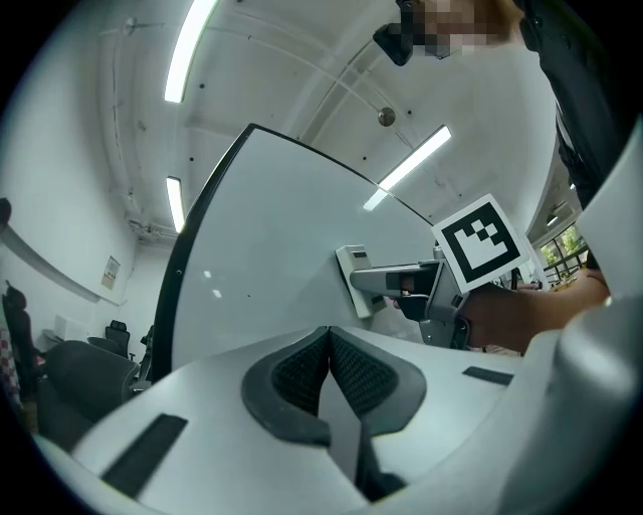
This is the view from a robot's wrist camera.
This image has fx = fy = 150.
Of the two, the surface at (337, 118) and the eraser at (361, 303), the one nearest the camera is the eraser at (361, 303).
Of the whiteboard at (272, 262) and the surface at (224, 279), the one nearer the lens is the surface at (224, 279).
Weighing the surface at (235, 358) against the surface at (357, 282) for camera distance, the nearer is the surface at (235, 358).
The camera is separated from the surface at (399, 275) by 16 cm.
